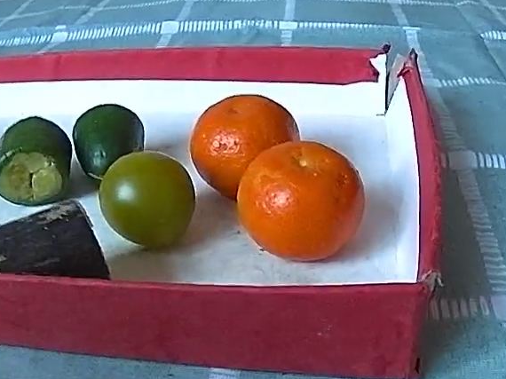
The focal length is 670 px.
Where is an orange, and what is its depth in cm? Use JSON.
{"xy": [302, 193], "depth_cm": 21.6}
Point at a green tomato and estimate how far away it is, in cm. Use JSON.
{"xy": [149, 193], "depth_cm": 23.4}
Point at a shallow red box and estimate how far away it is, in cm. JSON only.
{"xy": [193, 297], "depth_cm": 17.5}
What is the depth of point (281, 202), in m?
0.218
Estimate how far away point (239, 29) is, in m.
0.475
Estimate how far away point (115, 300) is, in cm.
18.2
